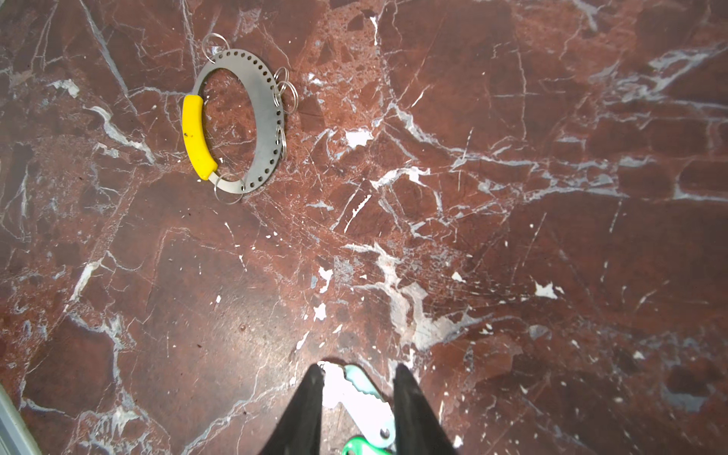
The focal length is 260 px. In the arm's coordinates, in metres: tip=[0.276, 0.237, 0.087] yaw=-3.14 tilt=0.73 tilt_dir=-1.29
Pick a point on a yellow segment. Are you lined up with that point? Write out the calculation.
Yellow segment: pixel (203, 163)
Spot straight below the gripper: (379, 339)
Gap right in the image ≈ -0.147 m
Gap up in the image ≈ 0.129 m
Image right, in the arm's axes = (cos(yaw), sin(yaw)) = (cos(-3.14), sin(-3.14)) = (-1.000, -0.002)
Image up, in the arm's axes = (-sin(yaw), cos(yaw)) = (0.002, -1.000)
Move = gap right × image right + gap up × image up = -0.147 × (-1.000, -0.002) + 0.129 × (0.002, -1.000) = (0.147, -0.129) m
Goal = tip + move = (0.276, 0.237) + (0.147, -0.129) = (0.423, 0.108) m
Length of the move = √(0.147² + (-0.129)²) = 0.196 m
Lined up (within 0.02 m)? 0.196 ≥ 0.02, so no
